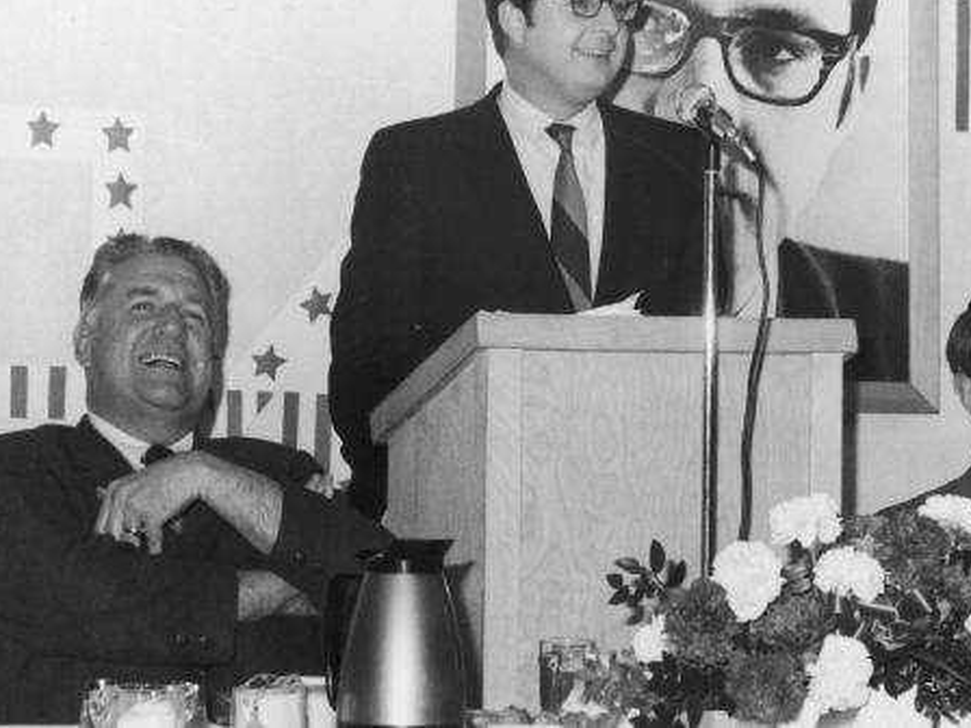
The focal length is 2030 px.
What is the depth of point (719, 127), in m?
2.877
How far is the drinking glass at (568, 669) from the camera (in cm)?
236.1
